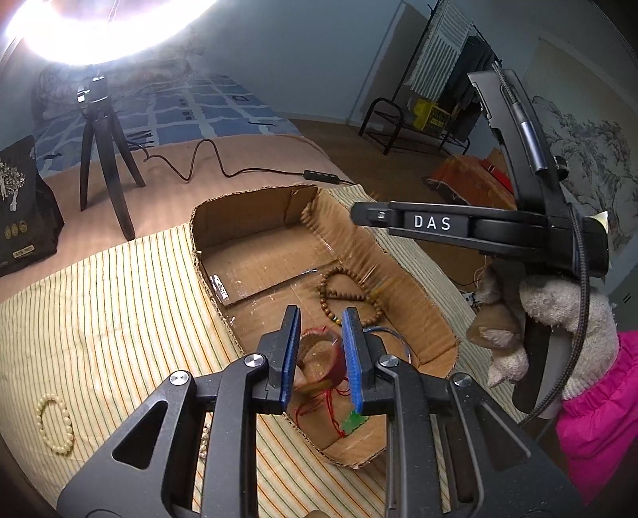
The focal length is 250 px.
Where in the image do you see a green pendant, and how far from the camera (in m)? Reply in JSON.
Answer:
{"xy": [354, 422], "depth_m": 0.175}

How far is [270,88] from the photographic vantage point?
1.376 meters

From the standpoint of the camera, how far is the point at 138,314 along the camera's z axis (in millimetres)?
183

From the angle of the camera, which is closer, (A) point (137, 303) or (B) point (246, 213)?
(A) point (137, 303)

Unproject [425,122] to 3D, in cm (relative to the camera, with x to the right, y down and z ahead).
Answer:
(87.7, -107.4, 170.1)

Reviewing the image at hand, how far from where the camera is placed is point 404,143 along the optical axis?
199.4cm

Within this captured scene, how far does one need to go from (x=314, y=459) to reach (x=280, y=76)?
1821 millimetres

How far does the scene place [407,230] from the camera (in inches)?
4.64

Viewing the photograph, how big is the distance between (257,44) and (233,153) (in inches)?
50.34

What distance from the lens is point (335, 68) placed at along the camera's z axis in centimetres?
146.1

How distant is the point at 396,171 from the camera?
150.6 cm

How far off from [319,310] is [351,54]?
1.945 m

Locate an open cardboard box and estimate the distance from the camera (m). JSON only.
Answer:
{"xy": [415, 307], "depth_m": 0.241}

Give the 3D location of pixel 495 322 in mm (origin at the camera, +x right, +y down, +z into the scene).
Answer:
(102, 41, 111)

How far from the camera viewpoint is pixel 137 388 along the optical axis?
5.50 inches

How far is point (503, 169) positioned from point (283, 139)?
1624mm

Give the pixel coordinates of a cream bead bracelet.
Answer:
(54, 422)

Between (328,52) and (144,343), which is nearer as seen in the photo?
(144,343)

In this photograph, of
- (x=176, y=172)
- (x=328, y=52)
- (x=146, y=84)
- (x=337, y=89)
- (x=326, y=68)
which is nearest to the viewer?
(x=176, y=172)

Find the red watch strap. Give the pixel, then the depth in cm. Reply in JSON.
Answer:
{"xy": [319, 359], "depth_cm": 20.4}

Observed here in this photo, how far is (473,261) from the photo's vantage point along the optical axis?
1.077 meters
